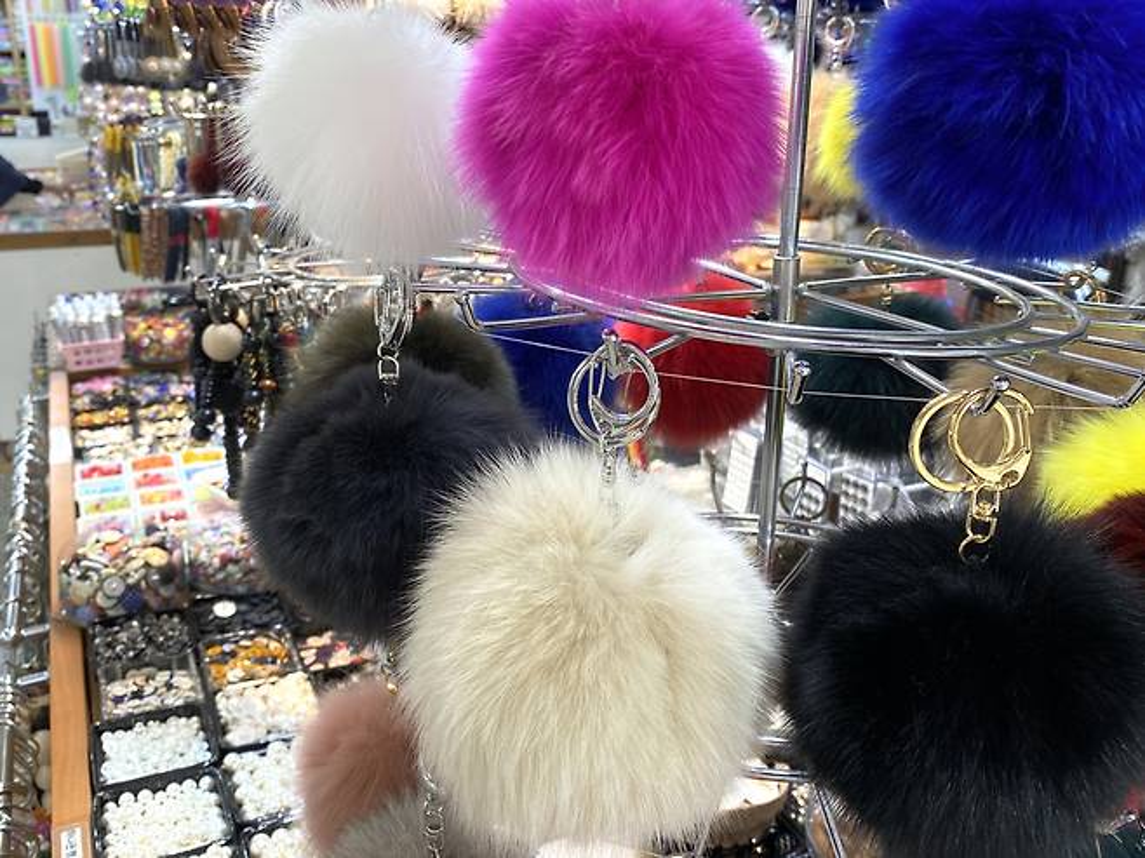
teleop here, will the red fur pom pom located at <702, 362> fit between the pads at 5 centimetres open?
Answer: No
Estimate the actual length of the black fur pom pom located at <366, 484>.
Answer: 11.9 centimetres.
Set the gripper width for the hanging accessory located at <587, 641>: how wide is it?
Answer: The hanging accessory located at <587, 641>: about 13.9 centimetres.
Quick one: depth of the black fur pom pom located at <366, 484>?
Answer: 61.1 centimetres or so.
checking depth order, the navy blue fur pom pom located at <540, 355> or the hanging accessory located at <587, 641> nearer the camera?
Answer: The hanging accessory, I think.
